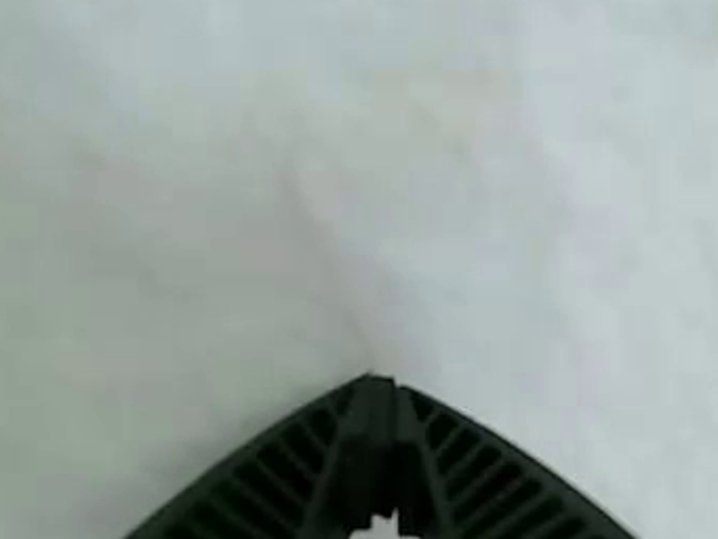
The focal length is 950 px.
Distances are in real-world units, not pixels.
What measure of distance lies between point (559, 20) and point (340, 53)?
0.03 m

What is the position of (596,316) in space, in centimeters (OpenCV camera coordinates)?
(3.3, 0.7, 13.1)

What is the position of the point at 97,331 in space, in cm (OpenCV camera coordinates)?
(-3.5, 0.8, 13.3)

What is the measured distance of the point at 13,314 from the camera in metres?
0.13

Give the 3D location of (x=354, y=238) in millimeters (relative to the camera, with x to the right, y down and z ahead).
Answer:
(-1, -4, 131)

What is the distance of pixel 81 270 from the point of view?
13.2 centimetres

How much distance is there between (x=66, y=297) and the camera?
133 mm

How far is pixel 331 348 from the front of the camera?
13.1cm

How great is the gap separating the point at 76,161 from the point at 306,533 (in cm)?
6.0

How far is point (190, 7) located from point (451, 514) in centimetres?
7.2

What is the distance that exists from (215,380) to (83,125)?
0.04m

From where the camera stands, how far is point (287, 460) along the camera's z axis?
115mm

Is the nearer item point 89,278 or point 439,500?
point 439,500

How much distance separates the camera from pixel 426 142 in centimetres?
12.8

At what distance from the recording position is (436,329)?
133 millimetres

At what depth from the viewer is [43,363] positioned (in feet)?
0.44

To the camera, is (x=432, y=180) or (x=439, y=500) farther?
(x=432, y=180)

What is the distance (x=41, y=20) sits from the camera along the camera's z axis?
0.418 feet
